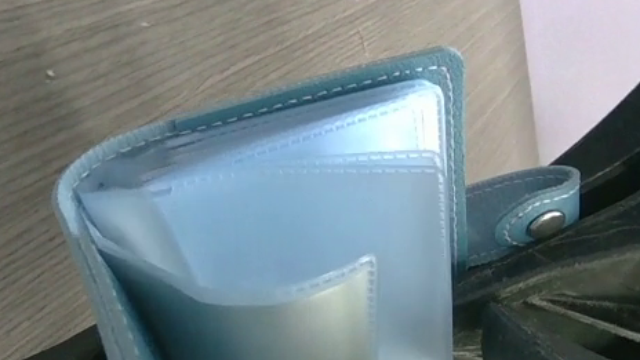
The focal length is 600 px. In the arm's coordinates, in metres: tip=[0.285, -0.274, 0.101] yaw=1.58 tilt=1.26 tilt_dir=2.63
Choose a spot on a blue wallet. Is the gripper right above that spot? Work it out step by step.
Blue wallet: pixel (275, 218)
Going straight down, the gripper lands at: (320, 310)
Offset right in the picture: about -0.045 m
Offset up in the picture: about 0.016 m
Picture right, in the arm's axes = (cos(yaw), sin(yaw)) = (cos(1.58), sin(1.58)) = (-0.009, 1.000)
Picture up, in the arm's axes = (-sin(yaw), cos(yaw)) = (-1.000, -0.009)
Move = offset right * picture right + offset up * picture up = -0.045 * (-0.009, 1.000) + 0.016 * (-1.000, -0.009) = (-0.016, -0.045) m
Target = tip + move = (0.285, -0.274) + (-0.016, -0.045) = (0.269, -0.319) m
Length of the move = sqrt((-0.016)^2 + (-0.045)^2) = 0.048 m
Lined up (within 0.02 m)? 0.048 >= 0.02, so no
